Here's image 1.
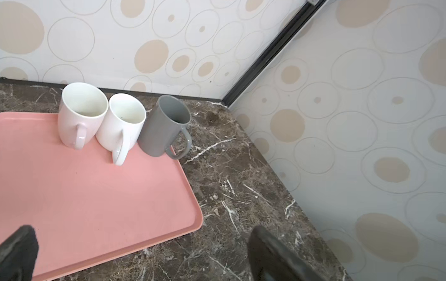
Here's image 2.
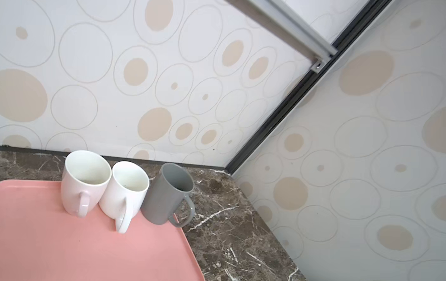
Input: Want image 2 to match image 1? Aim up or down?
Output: down
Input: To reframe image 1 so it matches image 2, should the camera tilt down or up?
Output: up
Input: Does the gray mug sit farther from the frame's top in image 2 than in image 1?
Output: yes
